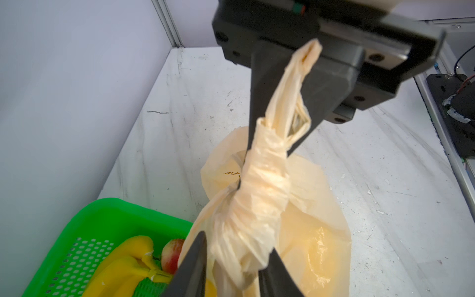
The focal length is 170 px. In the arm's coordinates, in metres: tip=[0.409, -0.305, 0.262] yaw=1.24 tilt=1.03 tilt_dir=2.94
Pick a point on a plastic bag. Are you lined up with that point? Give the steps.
Plastic bag: pixel (249, 221)
Going straight down, the gripper lands at: (231, 242)
Error right in the picture ≈ 0.014 m
Error up in the picture ≈ 0.005 m
Picture right, in the arm's axes = (cos(yaw), sin(yaw)) = (cos(1.24), sin(1.24)) = (0.325, 0.946)
Picture up, in the arm's axes = (-sin(yaw), cos(yaw)) = (-0.946, 0.325)
Move = error right * picture right + error up * picture up = 0.014 * (0.325, 0.946) + 0.005 * (-0.946, 0.325) = (0.000, 0.015) m
Goal = tip + move = (0.409, -0.305) + (0.000, 0.015) = (0.409, -0.290) m
Distance to move = sqrt(0.000^2 + 0.015^2) = 0.015 m
Lined up (within 0.02 m)? 0.015 < 0.02, so yes
